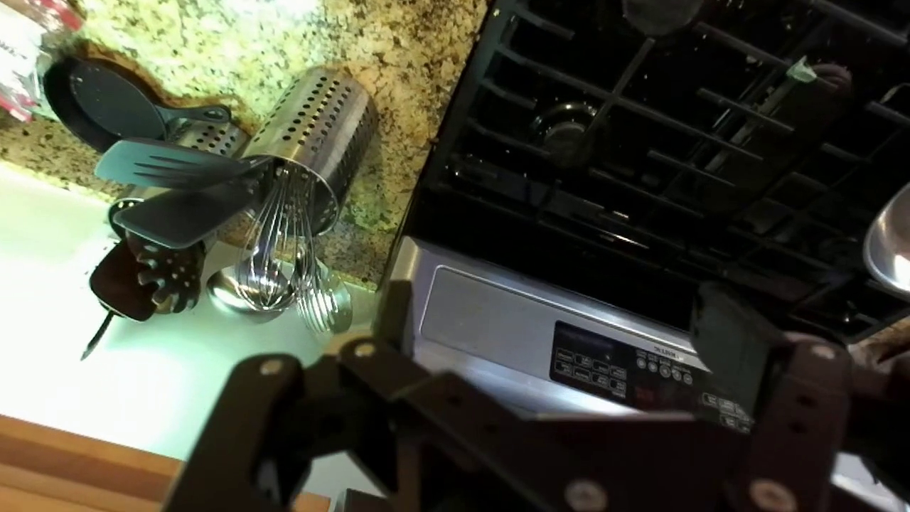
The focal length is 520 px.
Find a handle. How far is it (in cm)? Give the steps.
Location: (216, 112)
Opposite edges: (159, 114), (231, 115)
Apparent size = √((231 - 159)² + (115 - 114)²) = 72 px
Real size ≈ 9.9 cm
Depth = focal length × real size / apparent size = 520 × 9.9 / 72 = 71.5 cm
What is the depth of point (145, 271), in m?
0.518
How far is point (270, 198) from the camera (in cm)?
58.6
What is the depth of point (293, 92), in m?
0.629
